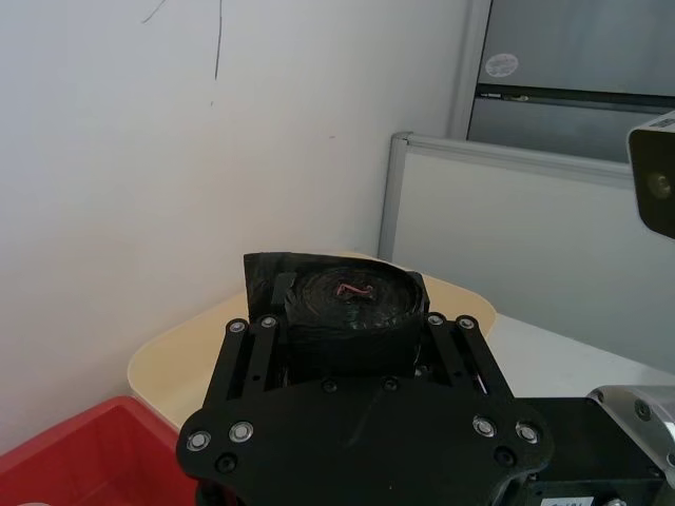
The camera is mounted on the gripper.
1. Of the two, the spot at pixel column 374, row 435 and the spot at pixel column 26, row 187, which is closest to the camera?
The spot at pixel column 374, row 435 is closer to the camera.
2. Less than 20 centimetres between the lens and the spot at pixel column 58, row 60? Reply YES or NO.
NO
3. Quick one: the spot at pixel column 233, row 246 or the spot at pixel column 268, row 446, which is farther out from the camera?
The more distant is the spot at pixel column 233, row 246.
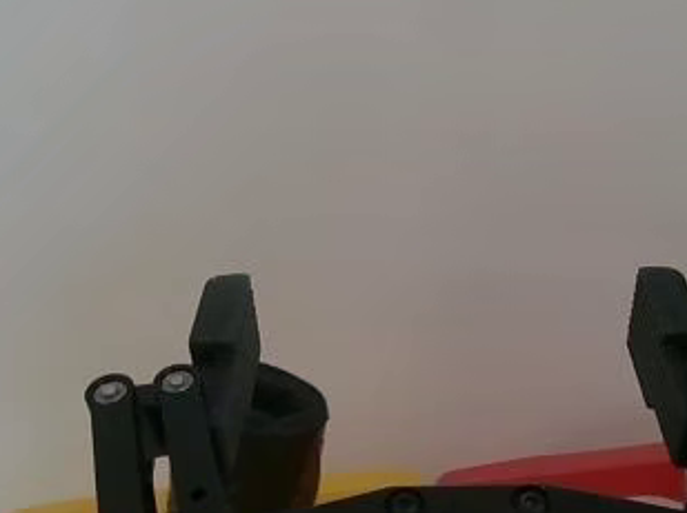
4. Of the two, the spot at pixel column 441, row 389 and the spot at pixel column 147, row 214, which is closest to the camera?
The spot at pixel column 147, row 214 is closer to the camera.
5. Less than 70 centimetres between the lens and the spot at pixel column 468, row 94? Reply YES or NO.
YES
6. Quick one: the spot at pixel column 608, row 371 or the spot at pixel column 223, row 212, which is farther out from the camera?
The more distant is the spot at pixel column 608, row 371.
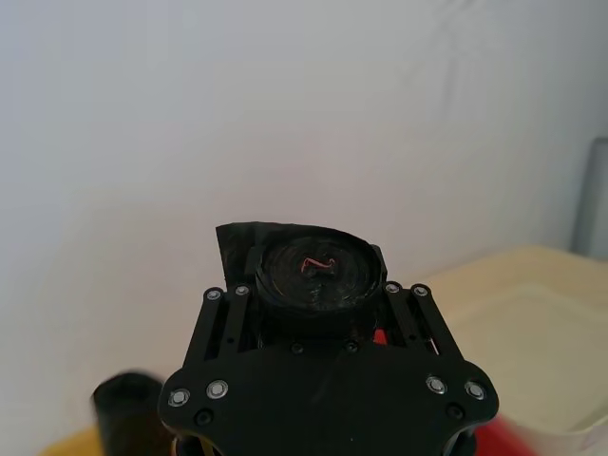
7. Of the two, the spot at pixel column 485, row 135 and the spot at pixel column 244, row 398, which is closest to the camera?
The spot at pixel column 244, row 398 is closer to the camera.
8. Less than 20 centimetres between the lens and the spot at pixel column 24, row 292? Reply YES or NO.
NO
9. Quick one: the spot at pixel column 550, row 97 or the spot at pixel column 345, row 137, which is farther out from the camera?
The more distant is the spot at pixel column 550, row 97.
